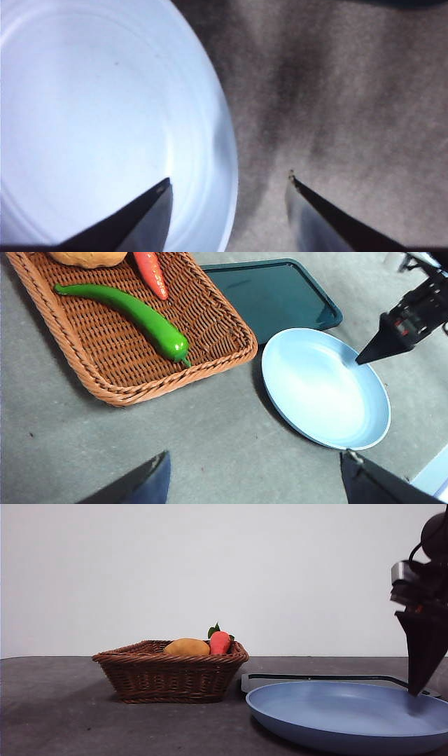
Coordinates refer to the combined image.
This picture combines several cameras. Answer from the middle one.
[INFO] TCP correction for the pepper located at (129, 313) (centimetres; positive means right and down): -14, -1
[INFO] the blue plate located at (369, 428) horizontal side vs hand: right
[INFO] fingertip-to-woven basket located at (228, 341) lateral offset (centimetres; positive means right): -4
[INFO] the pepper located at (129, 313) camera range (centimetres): 40
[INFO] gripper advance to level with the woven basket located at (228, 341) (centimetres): 32
